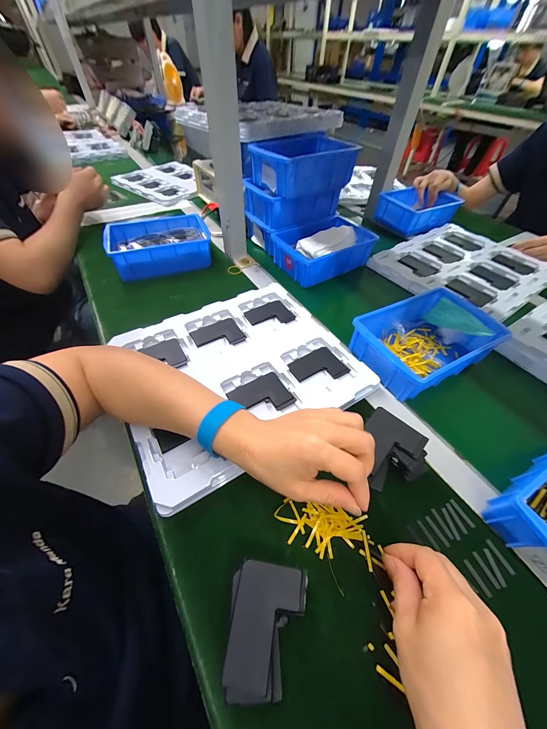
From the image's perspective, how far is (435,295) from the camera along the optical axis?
17.65 inches

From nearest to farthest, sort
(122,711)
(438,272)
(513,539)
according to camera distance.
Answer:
1. (122,711)
2. (513,539)
3. (438,272)

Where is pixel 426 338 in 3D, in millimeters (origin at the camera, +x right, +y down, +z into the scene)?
(261, -44, 438)

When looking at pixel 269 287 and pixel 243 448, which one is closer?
pixel 243 448

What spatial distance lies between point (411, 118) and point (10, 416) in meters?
0.90

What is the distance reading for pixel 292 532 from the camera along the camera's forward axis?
25.7cm

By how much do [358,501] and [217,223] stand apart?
2.516 ft

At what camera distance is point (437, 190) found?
698 mm

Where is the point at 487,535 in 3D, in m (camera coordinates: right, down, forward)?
(0.225, 0.180, 0.265)

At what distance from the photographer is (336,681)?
7.64 inches

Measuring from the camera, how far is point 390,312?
418 mm

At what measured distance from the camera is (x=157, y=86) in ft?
5.81

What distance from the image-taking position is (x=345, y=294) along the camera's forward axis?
23.38 inches

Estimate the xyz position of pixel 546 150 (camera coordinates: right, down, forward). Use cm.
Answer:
(72.6, -56.9, 69.7)

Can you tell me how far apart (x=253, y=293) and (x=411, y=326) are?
29.2 centimetres

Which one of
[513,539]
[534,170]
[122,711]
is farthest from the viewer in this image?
[534,170]

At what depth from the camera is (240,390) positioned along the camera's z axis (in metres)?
0.35

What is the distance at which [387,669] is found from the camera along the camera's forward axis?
198mm

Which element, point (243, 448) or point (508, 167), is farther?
point (508, 167)

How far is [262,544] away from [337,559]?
0.247ft

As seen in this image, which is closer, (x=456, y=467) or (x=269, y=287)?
(x=456, y=467)

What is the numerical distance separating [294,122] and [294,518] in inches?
30.33

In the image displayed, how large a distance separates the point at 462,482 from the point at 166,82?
2.56 m
